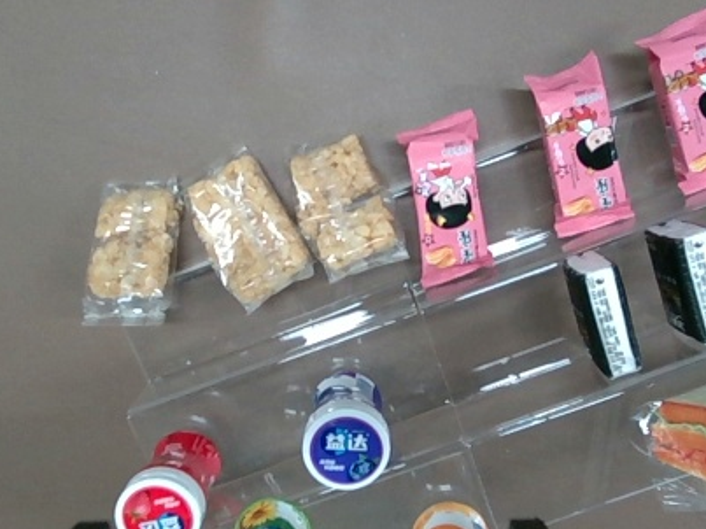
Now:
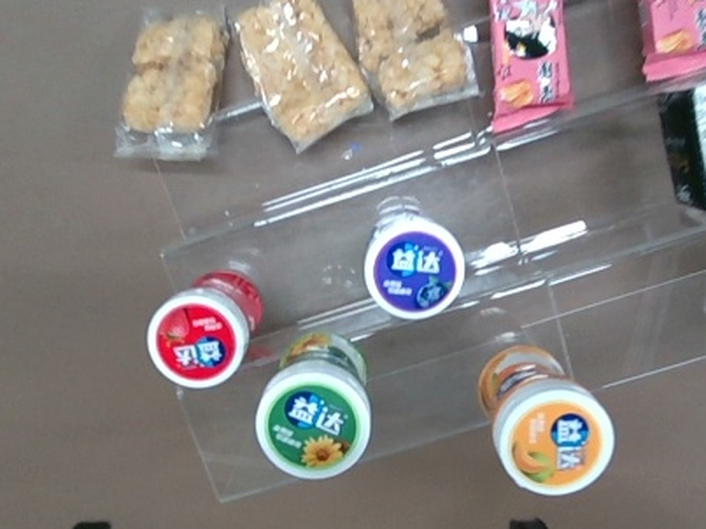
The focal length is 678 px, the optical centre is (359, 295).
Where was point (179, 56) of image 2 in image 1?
[137, 229]
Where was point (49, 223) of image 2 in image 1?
[28, 373]
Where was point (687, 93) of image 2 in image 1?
[581, 277]
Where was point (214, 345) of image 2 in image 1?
[174, 520]
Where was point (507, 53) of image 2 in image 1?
[429, 224]
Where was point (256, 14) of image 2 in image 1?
[205, 187]
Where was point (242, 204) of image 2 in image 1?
[201, 354]
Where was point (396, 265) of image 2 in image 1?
[329, 446]
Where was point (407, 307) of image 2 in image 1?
[341, 480]
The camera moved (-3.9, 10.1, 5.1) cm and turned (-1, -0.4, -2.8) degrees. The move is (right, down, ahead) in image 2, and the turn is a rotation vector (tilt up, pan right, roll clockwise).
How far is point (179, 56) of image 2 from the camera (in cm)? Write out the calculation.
In image 1: (137, 229)
Lens distortion: small
Without the rotation = (137, 229) rotated by (1, 0.4, 2.8) degrees = (146, 207)
Disparity in y = 207 - 56 = 151 px
Pixels from centre = 207 - 295 = -88 px
Depth = (focal length × move down - pixels from centre × move ahead) / disparity = (678 × 10.1 - (-88) × 5.1) / 151 = (6847.8 - (-448.8)) / 151 = 7296.6 / 151 = 48.3 cm
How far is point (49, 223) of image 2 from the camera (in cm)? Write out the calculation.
In image 1: (28, 373)
Lens distortion: small
Without the rotation = (28, 373) rotated by (1, 0.4, 2.8) degrees = (31, 345)
Disparity in y = 345 - 223 = 122 px
Pixels from centre = 345 - 295 = 50 px
Depth = (focal length × move down - pixels from centre × move ahead) / disparity = (678 × 10.1 - 50 × 5.1) / 122 = (6847.8 - 255) / 122 = 6592.8 / 122 = 54.0 cm
